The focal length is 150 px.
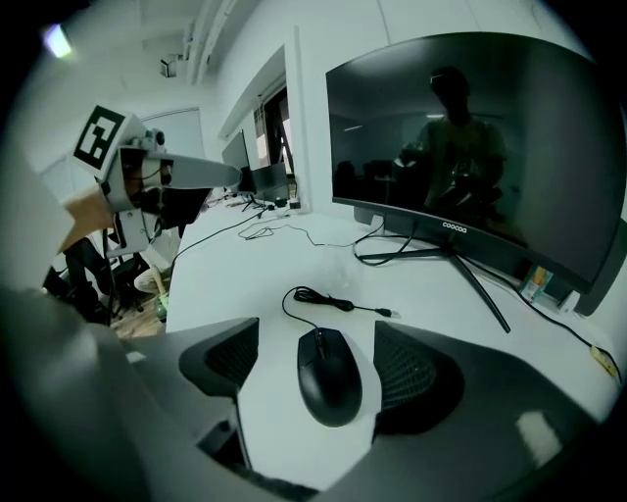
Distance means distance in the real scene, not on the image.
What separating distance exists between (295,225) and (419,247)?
16.44 inches

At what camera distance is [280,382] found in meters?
0.13

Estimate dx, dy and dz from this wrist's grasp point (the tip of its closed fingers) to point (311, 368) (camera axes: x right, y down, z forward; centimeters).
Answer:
(0.3, 6.0, 1.1)

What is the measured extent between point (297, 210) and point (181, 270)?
0.52 metres

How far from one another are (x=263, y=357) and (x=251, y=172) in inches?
32.66

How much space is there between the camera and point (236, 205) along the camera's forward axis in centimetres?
112.2

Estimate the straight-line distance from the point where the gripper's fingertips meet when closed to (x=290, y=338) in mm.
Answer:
109

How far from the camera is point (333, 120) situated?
0.975 feet

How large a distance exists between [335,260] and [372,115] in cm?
32.3

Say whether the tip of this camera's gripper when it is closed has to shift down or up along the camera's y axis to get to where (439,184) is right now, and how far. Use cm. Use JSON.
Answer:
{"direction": "up", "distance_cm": 16.1}

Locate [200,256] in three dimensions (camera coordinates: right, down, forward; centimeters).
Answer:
(-37.6, 2.7, 41.3)

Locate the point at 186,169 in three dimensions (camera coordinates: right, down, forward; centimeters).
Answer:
(-12.3, -7.6, 10.5)

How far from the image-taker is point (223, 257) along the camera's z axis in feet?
1.30

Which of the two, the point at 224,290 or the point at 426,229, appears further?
the point at 426,229

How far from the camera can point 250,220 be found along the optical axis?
692 mm

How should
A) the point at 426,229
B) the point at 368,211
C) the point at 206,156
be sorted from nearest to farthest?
1. the point at 426,229
2. the point at 368,211
3. the point at 206,156

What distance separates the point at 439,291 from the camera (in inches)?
8.59

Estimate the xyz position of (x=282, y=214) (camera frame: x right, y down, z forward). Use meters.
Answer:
(-0.157, -0.163, 0.689)

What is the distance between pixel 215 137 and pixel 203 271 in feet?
9.14

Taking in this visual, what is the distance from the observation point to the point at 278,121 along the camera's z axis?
1170 mm

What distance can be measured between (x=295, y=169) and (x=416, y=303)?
2.645 feet

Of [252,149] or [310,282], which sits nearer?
[310,282]

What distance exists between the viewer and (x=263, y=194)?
1.01 meters

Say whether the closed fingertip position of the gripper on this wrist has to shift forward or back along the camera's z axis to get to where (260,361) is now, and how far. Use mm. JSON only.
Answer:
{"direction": "forward", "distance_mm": 48}

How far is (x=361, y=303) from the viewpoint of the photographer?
0.23 meters

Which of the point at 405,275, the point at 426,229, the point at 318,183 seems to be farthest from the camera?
the point at 318,183

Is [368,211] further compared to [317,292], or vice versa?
[368,211]
